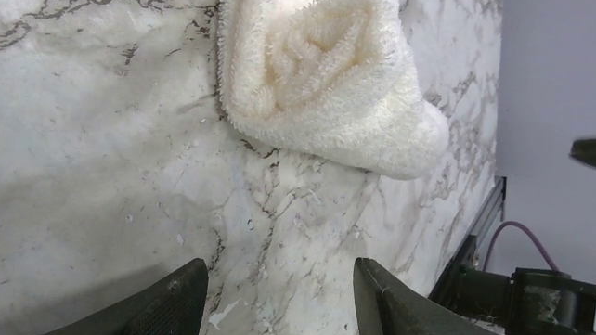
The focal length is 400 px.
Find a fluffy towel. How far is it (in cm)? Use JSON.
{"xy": [320, 95], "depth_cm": 14.7}
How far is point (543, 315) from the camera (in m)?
0.429
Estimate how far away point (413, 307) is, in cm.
9.5
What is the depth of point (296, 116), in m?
0.150
